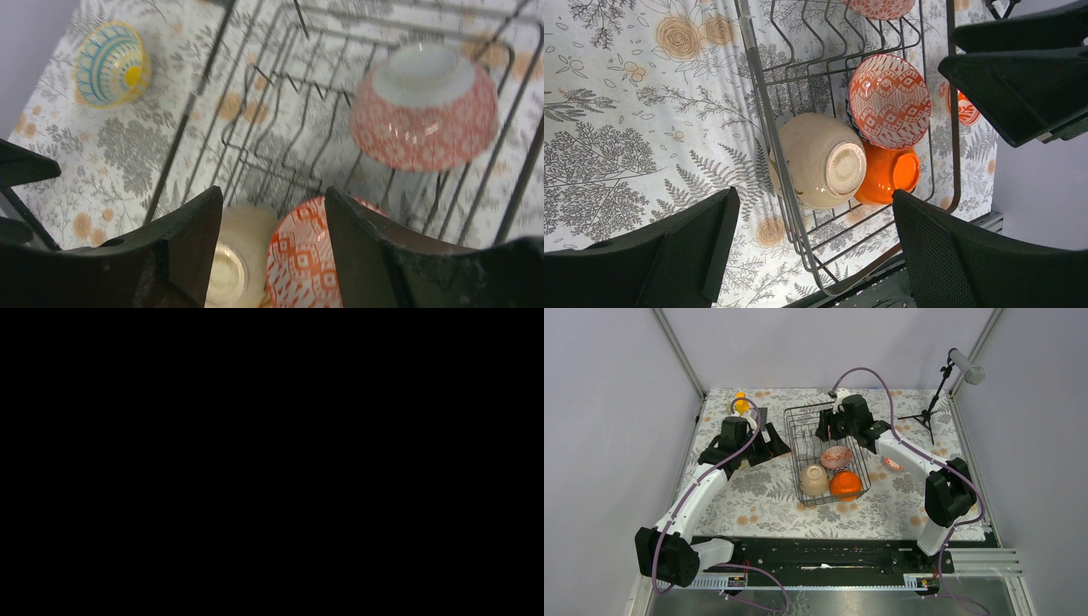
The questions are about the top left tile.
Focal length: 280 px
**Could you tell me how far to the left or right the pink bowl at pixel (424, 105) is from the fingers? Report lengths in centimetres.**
right by 10.4

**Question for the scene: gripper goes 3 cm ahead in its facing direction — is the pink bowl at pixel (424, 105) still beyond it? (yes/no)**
Yes

